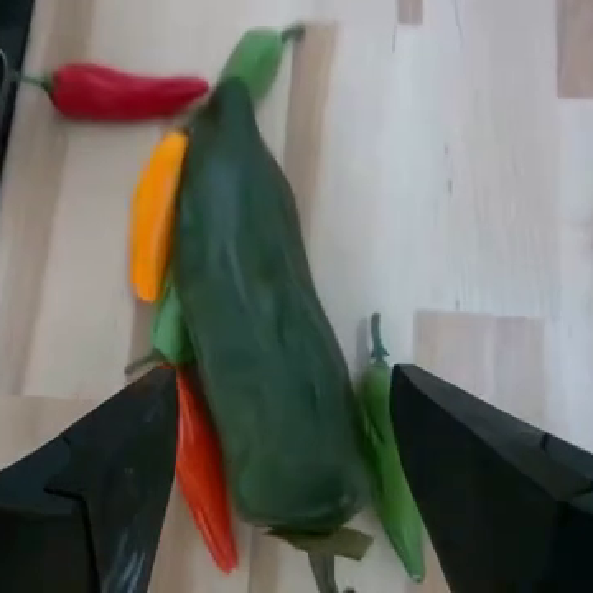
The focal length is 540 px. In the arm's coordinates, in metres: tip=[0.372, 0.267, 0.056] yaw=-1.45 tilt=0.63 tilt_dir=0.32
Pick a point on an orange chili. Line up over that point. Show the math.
Orange chili: pixel (201, 476)
Going straight down, the gripper lands at: (294, 398)
Offset right in the image ≈ -0.027 m
Offset up in the image ≈ -0.020 m
Image right, in the arm's axes = (cos(yaw), sin(yaw)) = (cos(-1.45), sin(-1.45)) = (0.121, -0.993)
Image up, in the arm's axes = (-sin(yaw), cos(yaw)) = (0.993, 0.121)
Move = offset right · image right + offset up · image up = -0.027 · (0.121, -0.993) + (-0.020) · (0.993, 0.121) = (-0.023, 0.024) m
Goal = tip + move = (0.372, 0.267) + (-0.023, 0.024) = (0.349, 0.291) m
Distance to move = √((-0.023)² + 0.024²) = 0.033 m
Lined up to begin with (within 0.02 m)? 0.033 ≥ 0.02, so no
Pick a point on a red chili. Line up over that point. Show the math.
Red chili: pixel (99, 93)
Going straight down, the gripper lands at: (294, 398)
Offset right in the image ≈ -0.063 m
Offset up in the image ≈ 0.101 m
Image right, in the arm's axes = (cos(yaw), sin(yaw)) = (cos(-1.45), sin(-1.45)) = (0.121, -0.993)
Image up, in the arm's axes = (-sin(yaw), cos(yaw)) = (0.993, 0.121)
Move = offset right · image right + offset up · image up = -0.063 · (0.121, -0.993) + 0.101 · (0.993, 0.121) = (0.093, 0.075) m
Goal = tip + move = (0.372, 0.267) + (0.093, 0.075) = (0.465, 0.342) m
Distance to move = √(0.093² + 0.075²) = 0.119 m
Lined up to begin with (within 0.02 m)? 0.119 ≥ 0.02, so no
